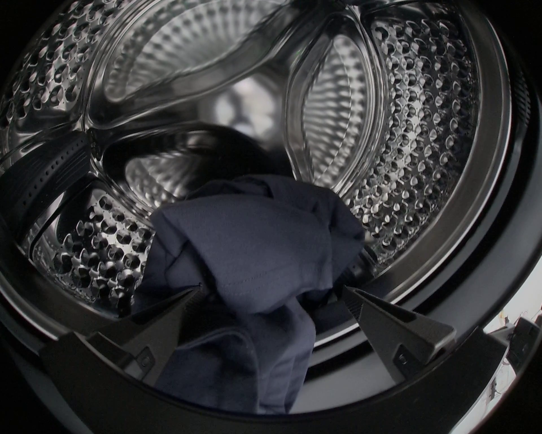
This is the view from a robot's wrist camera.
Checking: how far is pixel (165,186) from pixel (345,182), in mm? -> roughly 336 millimetres
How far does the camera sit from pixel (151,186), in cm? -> The depth is 20.1 centimetres.
